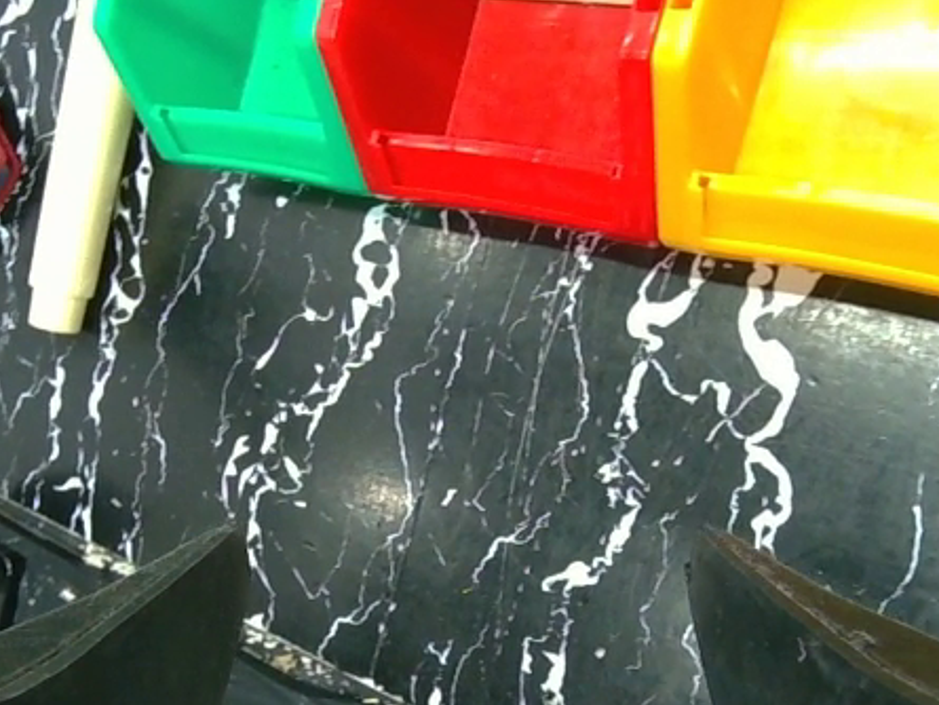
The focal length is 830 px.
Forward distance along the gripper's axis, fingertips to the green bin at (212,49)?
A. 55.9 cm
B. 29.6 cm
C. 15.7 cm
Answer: B. 29.6 cm
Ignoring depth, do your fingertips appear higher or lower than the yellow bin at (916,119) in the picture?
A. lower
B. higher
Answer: A. lower
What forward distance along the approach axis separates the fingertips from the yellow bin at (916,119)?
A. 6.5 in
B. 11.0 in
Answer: A. 6.5 in
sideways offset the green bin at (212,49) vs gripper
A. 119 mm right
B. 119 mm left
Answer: B. 119 mm left
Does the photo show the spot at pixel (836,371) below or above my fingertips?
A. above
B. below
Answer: A. above
